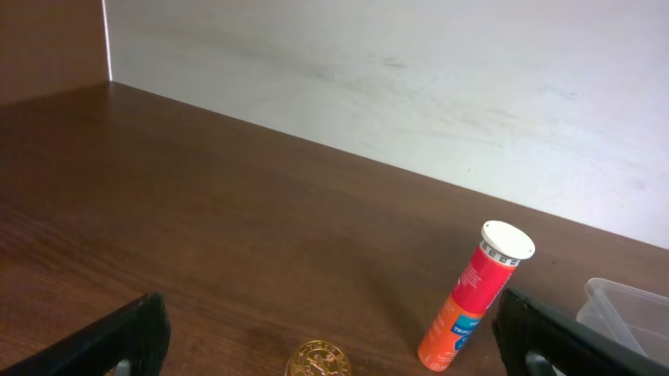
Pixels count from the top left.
Suppose the white cap at [505, 238] were carried across to the other side of the gripper. Would the gripper then be to the right of it, as the camera sees it?
A. no B. yes
Answer: B
Facing the same way as the lens, would the white cap at [505, 238] be off to your right or left?
A. left B. right
Answer: B
